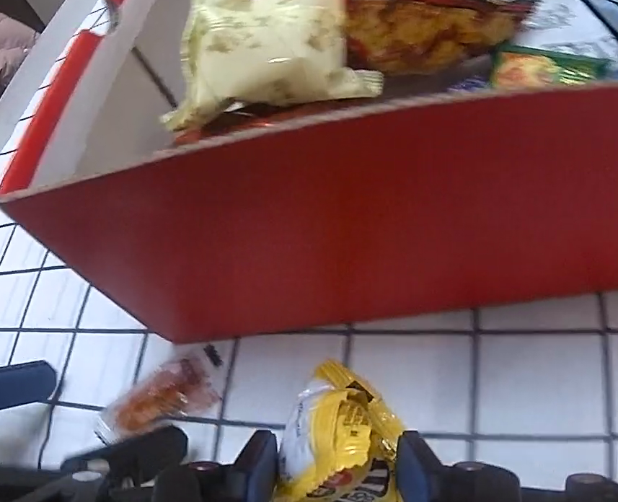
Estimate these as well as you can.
Q1. Which of pixel (230, 335) or pixel (68, 200) is the shorter distance from the camera?
A1. pixel (68, 200)

Q2. Is pixel (312, 423) further away from the camera than pixel (530, 391)?
A2. no

Q3. Need the closer of pixel (186, 125) and pixel (481, 255) to the camera.
A3. pixel (481, 255)

